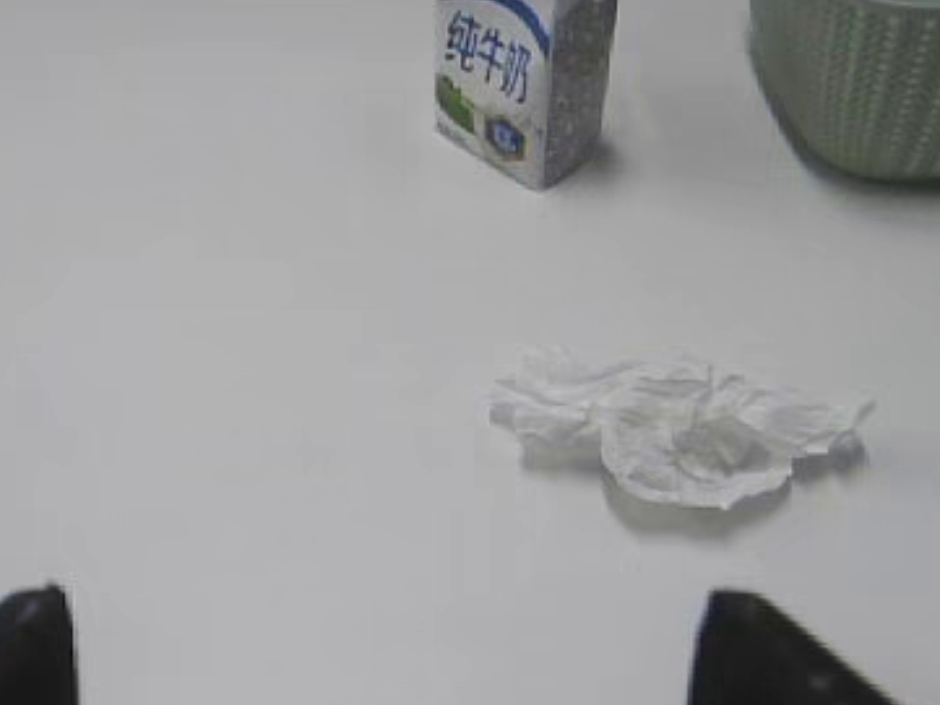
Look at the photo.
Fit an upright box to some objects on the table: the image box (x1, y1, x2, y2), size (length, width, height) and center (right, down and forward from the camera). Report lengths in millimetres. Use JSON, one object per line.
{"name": "crumpled white tissue", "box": [490, 349, 872, 510], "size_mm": [115, 55, 25], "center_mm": [64, 26, 435]}

